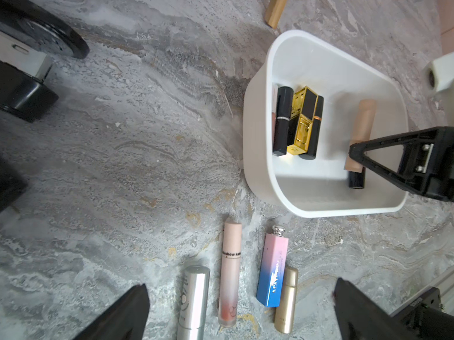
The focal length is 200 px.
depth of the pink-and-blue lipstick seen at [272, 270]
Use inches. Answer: The depth is 8.3 in.
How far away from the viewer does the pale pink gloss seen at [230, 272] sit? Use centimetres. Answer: That's 19.1 cm.
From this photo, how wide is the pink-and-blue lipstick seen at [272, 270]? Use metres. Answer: Around 0.026 m across.
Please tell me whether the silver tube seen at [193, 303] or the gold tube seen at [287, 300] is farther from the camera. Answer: The more distant is the gold tube.
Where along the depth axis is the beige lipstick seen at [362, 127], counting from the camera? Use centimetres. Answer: Somewhere near 25.2 cm.
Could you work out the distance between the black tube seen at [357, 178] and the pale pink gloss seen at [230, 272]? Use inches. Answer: I'd say 8.8 in.
